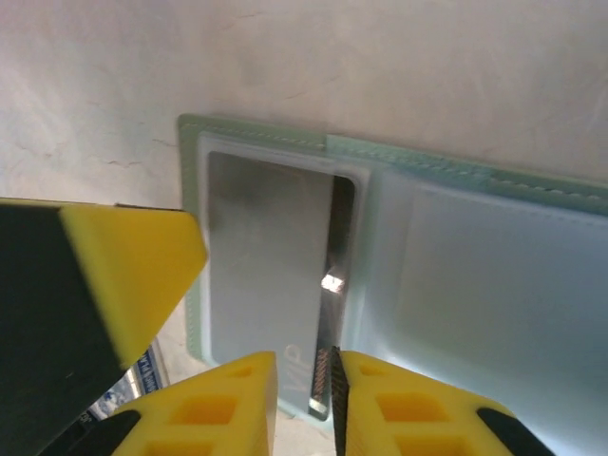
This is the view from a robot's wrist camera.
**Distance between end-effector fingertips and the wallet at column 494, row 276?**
~4.9 cm

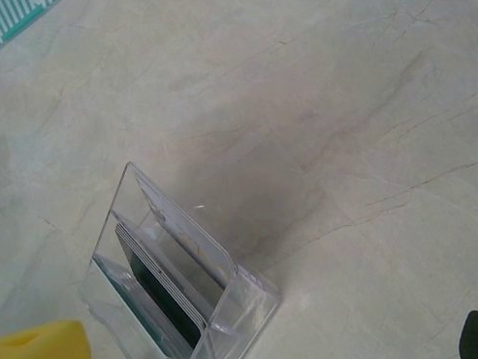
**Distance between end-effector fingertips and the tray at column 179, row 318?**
~12.5 cm

